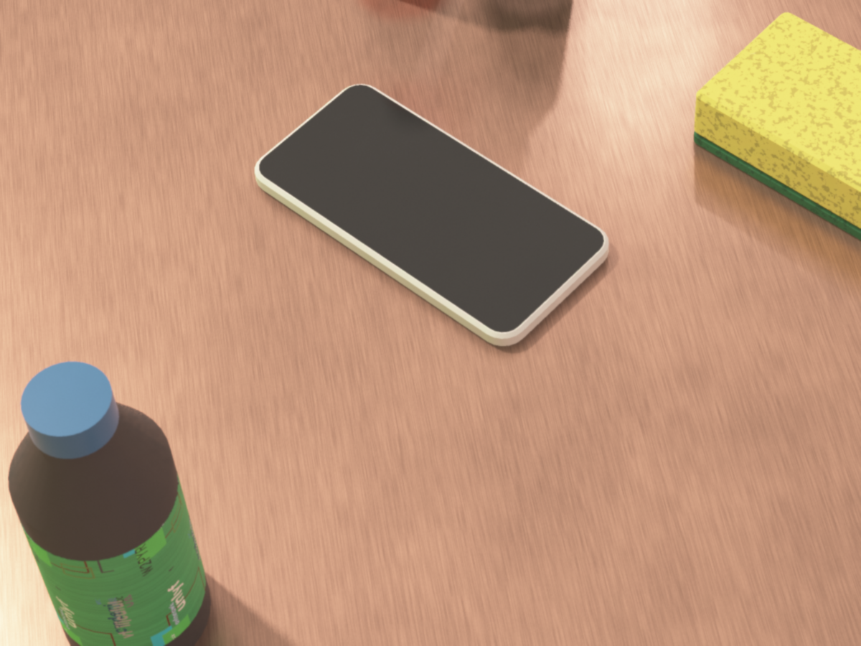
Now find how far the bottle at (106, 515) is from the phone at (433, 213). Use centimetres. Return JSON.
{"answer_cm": 25.0}
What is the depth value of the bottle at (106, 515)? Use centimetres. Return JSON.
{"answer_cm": 69.6}
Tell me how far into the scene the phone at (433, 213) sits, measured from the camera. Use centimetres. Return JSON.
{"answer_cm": 89.2}
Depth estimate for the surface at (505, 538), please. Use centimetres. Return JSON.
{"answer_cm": 80.1}
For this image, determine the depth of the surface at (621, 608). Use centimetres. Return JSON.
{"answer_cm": 78.0}
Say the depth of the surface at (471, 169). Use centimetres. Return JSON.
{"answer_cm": 90.5}
